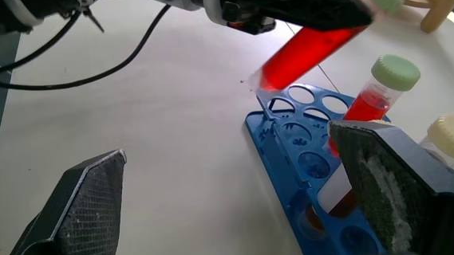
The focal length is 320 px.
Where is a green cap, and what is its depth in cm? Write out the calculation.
Pixel: (396, 72)
Edges: (376, 63), (416, 83)
Size in pixels = √((416 − 376)² + (83 − 63)²) = 45 px
Physical size ≈ 2.9 cm
Depth = focal length × physical size / size in pixels = 320 × 2.9 / 45 = 20.6 cm
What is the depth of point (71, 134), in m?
0.290
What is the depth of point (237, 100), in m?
0.370
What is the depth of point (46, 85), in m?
0.317
